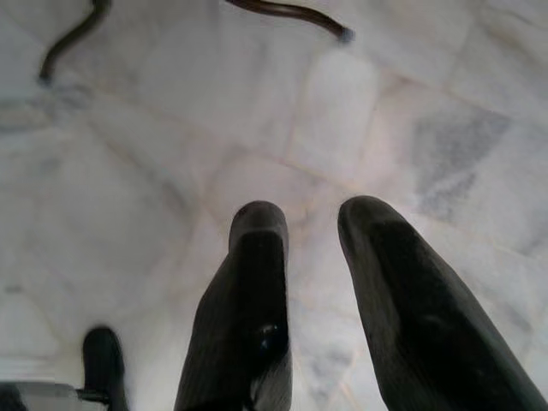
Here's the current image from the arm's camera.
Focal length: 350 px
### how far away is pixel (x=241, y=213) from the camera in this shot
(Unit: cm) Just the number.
9.4

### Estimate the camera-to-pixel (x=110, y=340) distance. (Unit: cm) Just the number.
64.4

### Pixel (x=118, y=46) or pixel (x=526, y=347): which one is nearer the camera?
pixel (x=526, y=347)

